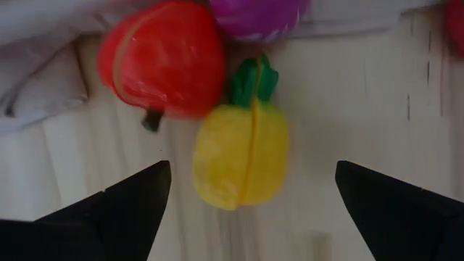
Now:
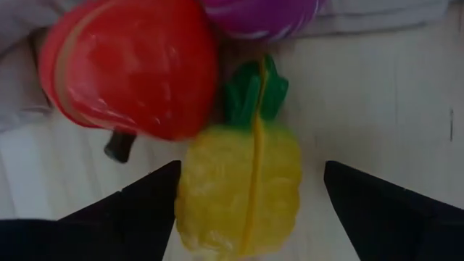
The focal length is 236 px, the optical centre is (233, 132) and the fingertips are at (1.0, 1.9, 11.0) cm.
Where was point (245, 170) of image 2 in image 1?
[245, 138]
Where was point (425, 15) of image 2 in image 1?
[384, 23]
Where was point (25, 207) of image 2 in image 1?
[64, 178]
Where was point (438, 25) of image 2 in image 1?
[394, 30]
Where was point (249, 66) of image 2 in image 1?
[249, 61]
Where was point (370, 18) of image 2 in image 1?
[342, 24]
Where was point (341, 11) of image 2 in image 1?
[320, 19]
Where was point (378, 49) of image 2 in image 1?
[349, 49]
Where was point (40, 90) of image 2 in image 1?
[83, 82]
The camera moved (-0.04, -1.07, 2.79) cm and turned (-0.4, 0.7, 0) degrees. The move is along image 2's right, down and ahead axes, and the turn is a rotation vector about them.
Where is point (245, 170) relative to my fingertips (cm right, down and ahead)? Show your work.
In image 1: (245, 138)
Lens distortion: small
With the camera's turn undone = (245, 138) rotated by (0.4, -0.7, 0) degrees = (242, 136)
Parallax in y = 136 - 170 = -34 px
Pixels from centre = 136 - 132 = 4 px
Depth = (focal length × move down - pixels from centre × move ahead) / parallax = (236 × (-1.07) - 4 × 2.79) / (-34) = (-252.52 - 11.16) / (-34) = -263.68 / (-34) = 7.8 cm
Right of the camera = (x - centre x) × depth / focal length = (245 - 233) × 7.8 / 236 = 0.4 cm
Down from the camera = (y - centre y) × depth / focal length = (170 - 132) × 7.8 / 236 = 1.3 cm
Offset = (right, down, depth) - fingertips = (0.4, 1.3, 7.8) - (1.0, 1.9, 11.0) = (-0.6, -0.6, -3.2) cm
Is that point where the fingertips would close? maybe
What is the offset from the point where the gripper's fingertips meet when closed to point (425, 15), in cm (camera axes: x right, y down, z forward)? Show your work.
In image 1: (384, 23)
Lens distortion: small
With the camera's turn undone = (384, 23) rotated by (0.4, -0.7, 0) degrees = (380, 22)
Parallax in x = 380 - 425 = -45 px
Pixels from centre = 380 - 233 = 147 px
Depth = (focal length × move right - pixels from centre × move ahead) / parallax = (236 × (-0.04) - 147 × 2.79) / (-45) = (-9.44 - 410.13) / (-45) = -419.57 / (-45) = 9.3 cm
Right of the camera ≈ 7.7 cm
Down from the camera ≈ -4.7 cm
Offset = (right, down, depth) - fingertips = (7.7, -4.7, 9.3) - (1.0, 1.9, 11.0) = (6.7, -6.6, -1.7) cm
Is that point where the fingertips would close? no
